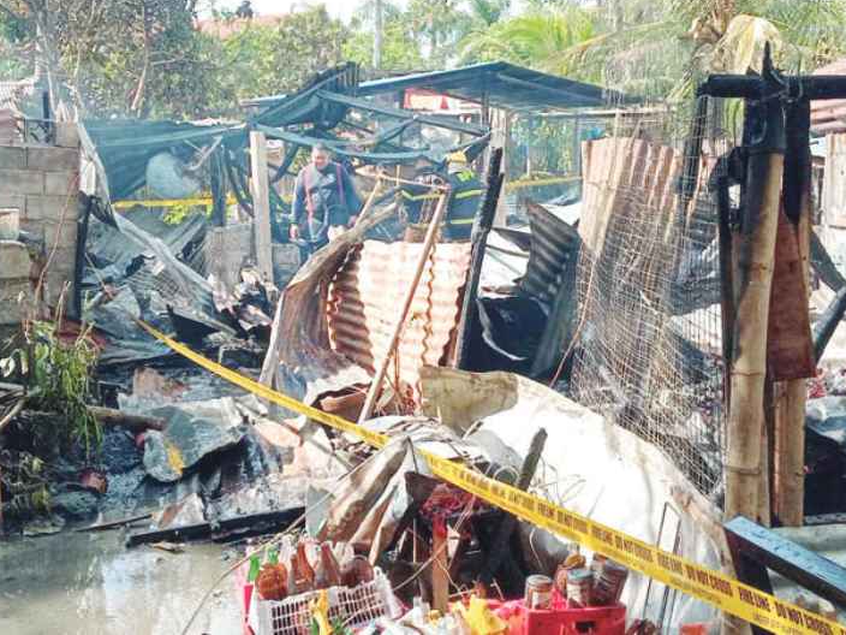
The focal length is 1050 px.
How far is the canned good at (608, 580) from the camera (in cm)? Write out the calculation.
Edge pixels: (601, 555), (601, 605)
Real span ≈ 16.7 cm
Apparent span = 605 − 555 = 50 px
Depth = focal length × real span / apparent span = 1050 × 16.7 / 50 = 350.7 cm
